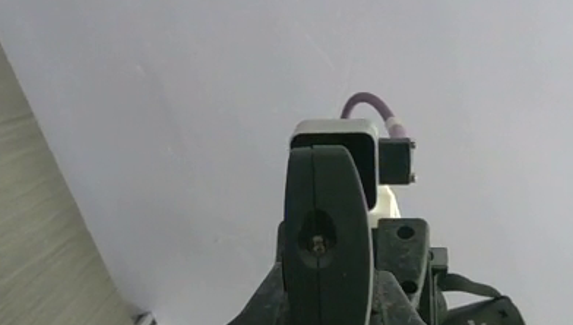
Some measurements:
Can you tell how far the remote at [328, 234] is from the camera in millimetres?
Answer: 103
Can you tell how far the point at [24, 69] is from the camera in millimetres?
Answer: 796
Can you tell how far the point at [338, 312] is from the camera in millimetres?
Answer: 98
Can you tell how far the point at [509, 100] is from the camera in millimetres?
Answer: 759
Can you tell how far the point at [95, 309] is from the camera in millimetres?
Answer: 760
Can you tell how far the point at [200, 214] is from the camera in millimetres?
Answer: 824
Depth estimate for the point at [205, 79], please. Give it in millimetres.
Answer: 786
